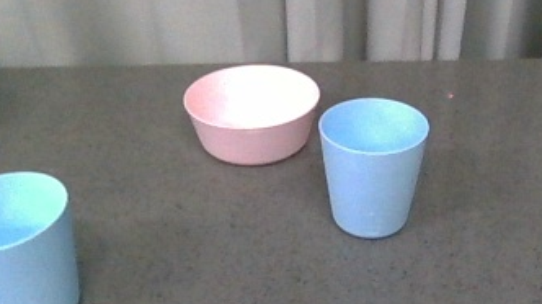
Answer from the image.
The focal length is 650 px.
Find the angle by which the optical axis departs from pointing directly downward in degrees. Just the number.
58
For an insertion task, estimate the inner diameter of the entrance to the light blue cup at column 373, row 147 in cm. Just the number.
7.3
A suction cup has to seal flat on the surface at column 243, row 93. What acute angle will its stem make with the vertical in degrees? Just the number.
53
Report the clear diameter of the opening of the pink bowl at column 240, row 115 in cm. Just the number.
11.8
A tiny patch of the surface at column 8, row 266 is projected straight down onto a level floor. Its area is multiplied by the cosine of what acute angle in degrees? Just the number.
83
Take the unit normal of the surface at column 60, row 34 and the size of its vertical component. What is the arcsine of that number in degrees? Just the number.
2
